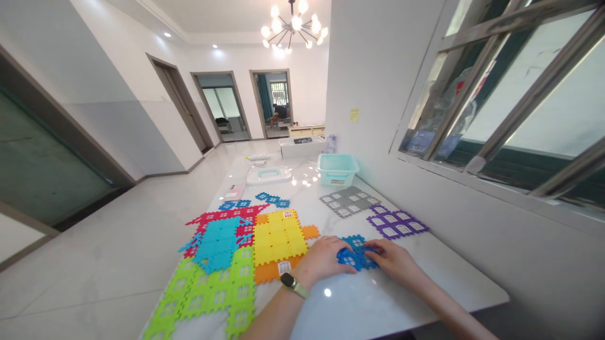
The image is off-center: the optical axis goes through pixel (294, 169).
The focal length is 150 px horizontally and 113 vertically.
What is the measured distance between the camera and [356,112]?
2.237ft

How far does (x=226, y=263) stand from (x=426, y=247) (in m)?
0.532

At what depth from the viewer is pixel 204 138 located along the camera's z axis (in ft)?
12.022

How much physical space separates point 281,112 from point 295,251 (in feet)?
20.077

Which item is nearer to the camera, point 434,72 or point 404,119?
point 434,72

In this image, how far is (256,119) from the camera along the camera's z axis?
3948 mm

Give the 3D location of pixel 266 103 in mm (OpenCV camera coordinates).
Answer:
(-1251, -3852, 6470)

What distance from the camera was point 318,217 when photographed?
1.662ft

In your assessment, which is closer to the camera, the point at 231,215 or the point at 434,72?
the point at 434,72

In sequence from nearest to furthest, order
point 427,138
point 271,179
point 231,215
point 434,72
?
point 434,72
point 427,138
point 231,215
point 271,179

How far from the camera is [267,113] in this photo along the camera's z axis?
6771mm

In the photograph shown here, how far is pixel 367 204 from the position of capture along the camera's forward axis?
558 mm

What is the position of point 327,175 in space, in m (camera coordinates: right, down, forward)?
(0.144, 0.036, 0.642)

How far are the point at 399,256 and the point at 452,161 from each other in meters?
0.403

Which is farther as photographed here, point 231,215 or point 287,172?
point 287,172

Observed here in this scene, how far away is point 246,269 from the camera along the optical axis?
1.199 feet

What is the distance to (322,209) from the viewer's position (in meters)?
0.545

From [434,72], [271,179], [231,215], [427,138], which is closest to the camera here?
[434,72]

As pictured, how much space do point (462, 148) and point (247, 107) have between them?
4182 millimetres

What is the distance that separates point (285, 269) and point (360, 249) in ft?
0.673

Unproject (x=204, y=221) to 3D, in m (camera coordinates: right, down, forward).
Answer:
(-0.333, 0.252, 0.538)

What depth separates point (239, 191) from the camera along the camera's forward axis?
2.281 feet

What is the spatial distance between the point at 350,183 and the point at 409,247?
346 mm
